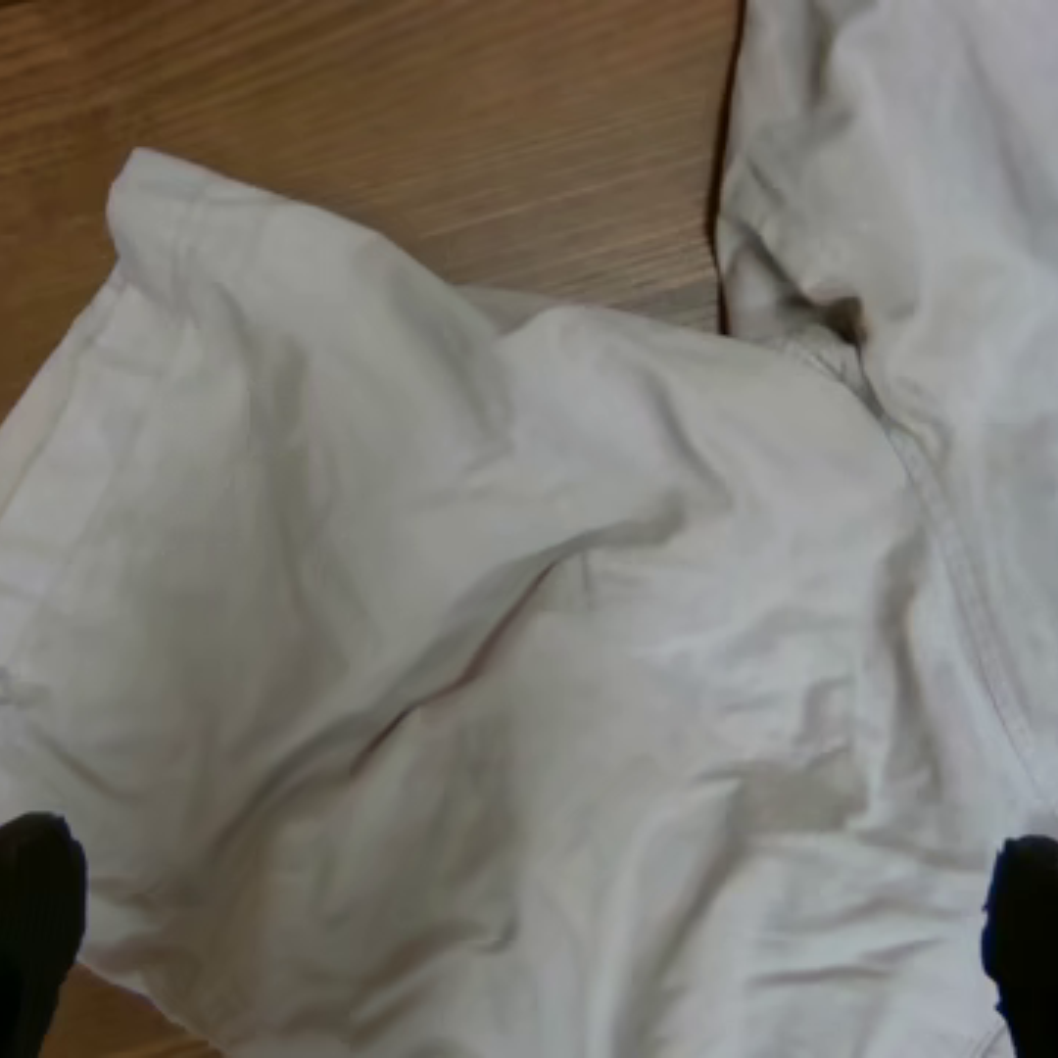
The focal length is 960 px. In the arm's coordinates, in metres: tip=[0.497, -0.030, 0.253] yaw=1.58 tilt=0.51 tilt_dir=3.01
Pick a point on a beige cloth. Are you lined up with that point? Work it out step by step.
Beige cloth: at (542, 645)
Where the gripper would land: (482, 660)
Offset right in the image: about 0.023 m
Offset up in the image: about 0.006 m
Image right, in the arm's axes = (cos(yaw), sin(yaw)) = (cos(1.58), sin(1.58)) = (-0.009, 1.000)
Image up, in the arm's axes = (-sin(yaw), cos(yaw)) = (-1.000, -0.009)
Move = offset right * image right + offset up * image up = 0.023 * (-0.009, 1.000) + 0.006 * (-1.000, -0.009) = (-0.006, 0.023) m
Target = tip + move = (0.497, -0.030) + (-0.006, 0.023) = (0.491, -0.007) m
Distance to move = sqrt((-0.006)^2 + 0.023^2) = 0.024 m
Lined up (within 0.02 m)? 0.024 >= 0.02, so no
